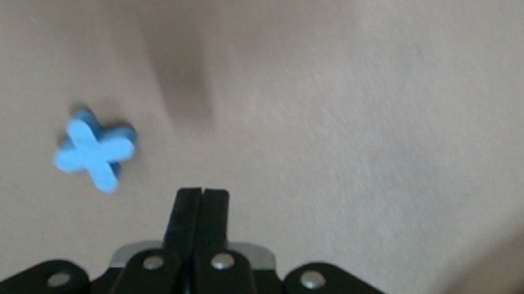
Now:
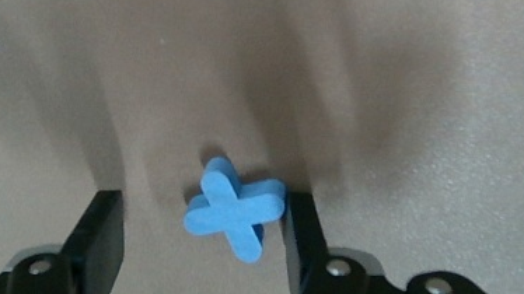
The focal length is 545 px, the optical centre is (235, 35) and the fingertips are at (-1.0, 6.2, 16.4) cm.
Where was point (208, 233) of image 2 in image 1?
[74, 170]
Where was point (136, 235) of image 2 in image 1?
[16, 171]
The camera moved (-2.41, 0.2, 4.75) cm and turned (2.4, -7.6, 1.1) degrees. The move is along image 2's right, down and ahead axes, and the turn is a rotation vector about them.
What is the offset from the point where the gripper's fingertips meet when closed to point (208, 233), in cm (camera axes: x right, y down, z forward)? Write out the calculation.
Match in image 1: (74, 170)
Lens distortion: small
Without the rotation = (74, 170) rotated by (-2.4, 7.6, -1.1) degrees = (151, 193)
Shift in x = 151 − 208 = -57 px
Pixels from centre = 151 − 235 = -84 px
Depth = (focal length × move right − pixels from centre × move ahead) ÷ shift = (545 × (-2.41) − (-84) × 4.75) ÷ (-57) = (-1313.45 − (-399)) ÷ (-57) = -914.45 ÷ (-57) = 16.0 cm
Right of the camera = (x − centre x) × depth ÷ focal length = (208 − 235) × 16.0 ÷ 545 = -0.8 cm
Down from the camera = (y − centre y) × depth ÷ focal length = (233 − 35) × 16.0 ÷ 545 = 5.8 cm
From the fingertips = (right, down, depth) − fingertips = (-0.8, 5.8, 16.0) − (-1.0, 6.2, 16.4) = (0.2, -0.4, -0.4) cm
Between the fingers? yes
